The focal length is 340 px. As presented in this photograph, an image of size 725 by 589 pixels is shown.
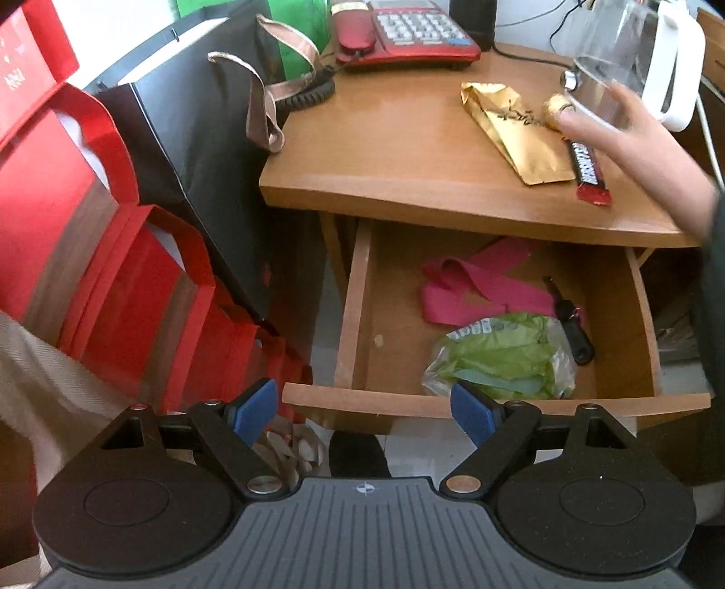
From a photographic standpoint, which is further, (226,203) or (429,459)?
(429,459)

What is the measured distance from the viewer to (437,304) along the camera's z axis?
38.6cm

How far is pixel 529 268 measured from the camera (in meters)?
0.418

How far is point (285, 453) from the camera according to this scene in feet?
1.381

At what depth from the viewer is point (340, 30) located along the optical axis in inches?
11.58

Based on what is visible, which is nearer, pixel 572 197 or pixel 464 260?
pixel 572 197

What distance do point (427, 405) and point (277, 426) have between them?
319 mm

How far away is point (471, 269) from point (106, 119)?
38.9 centimetres

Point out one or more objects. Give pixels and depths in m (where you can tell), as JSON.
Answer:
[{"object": "gold packet", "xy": [517, 132], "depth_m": 0.241}, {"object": "red telephone", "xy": [403, 32], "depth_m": 0.315}, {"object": "small wooden table", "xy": [389, 150], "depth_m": 0.260}, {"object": "white kettle", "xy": [675, 68]}, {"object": "green plastic bag", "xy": [503, 357], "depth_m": 0.341}, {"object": "wooden drawer", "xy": [357, 290], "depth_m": 0.290}]

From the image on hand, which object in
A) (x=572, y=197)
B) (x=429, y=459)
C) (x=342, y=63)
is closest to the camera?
(x=572, y=197)

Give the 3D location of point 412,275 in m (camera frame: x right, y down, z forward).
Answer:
(0.059, -0.039, 0.421)

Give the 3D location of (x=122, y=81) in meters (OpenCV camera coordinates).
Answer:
(-0.204, -0.190, 0.180)

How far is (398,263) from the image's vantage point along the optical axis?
0.429 m

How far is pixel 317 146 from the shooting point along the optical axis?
26.8cm

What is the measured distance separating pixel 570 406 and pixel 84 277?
32.0 centimetres

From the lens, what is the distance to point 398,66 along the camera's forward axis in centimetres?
33.2

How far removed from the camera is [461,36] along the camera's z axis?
310 mm

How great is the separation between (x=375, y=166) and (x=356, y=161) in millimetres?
17
